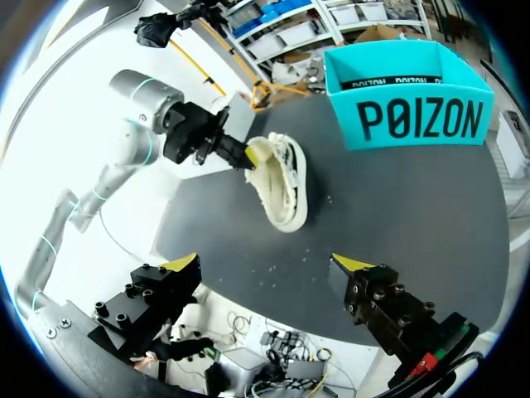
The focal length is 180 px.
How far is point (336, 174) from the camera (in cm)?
35.9
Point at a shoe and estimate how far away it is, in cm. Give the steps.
Pixel: (278, 176)
Endpoints: (250, 183), (306, 182)
Apparent span = √((306 - 250)² + (183 - 182)²) = 56 px
Actual span ≈ 12.0 cm
Distance = focal length × actual span / apparent span = 180 × 12.0 / 56 = 38.6 cm
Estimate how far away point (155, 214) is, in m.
1.286
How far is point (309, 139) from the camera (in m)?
0.453
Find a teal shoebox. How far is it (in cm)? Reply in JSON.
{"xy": [398, 93], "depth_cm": 19.2}
